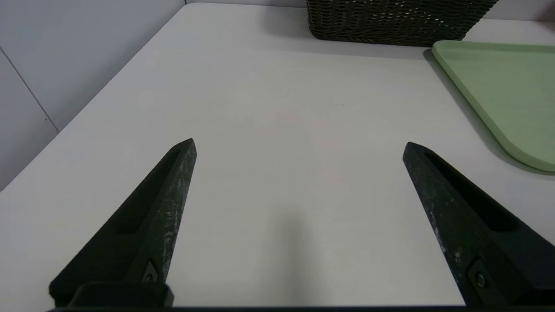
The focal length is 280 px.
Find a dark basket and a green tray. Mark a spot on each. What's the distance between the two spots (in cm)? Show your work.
Dark basket: at (390, 22), depth ≈ 40.4 cm
Green tray: at (501, 74), depth ≈ 37.2 cm
Difference across the image ≈ 16.2 cm
Depth difference = 40.4 - 37.2 = 3.2 cm
Straight-line distance = sqrt(difference across the image^2 + depth difference^2) = sqrt(16.2^2 + 3.2^2) = 16.5 cm
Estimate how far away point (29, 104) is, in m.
0.25
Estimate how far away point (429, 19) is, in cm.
39.6
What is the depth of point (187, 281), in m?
0.17
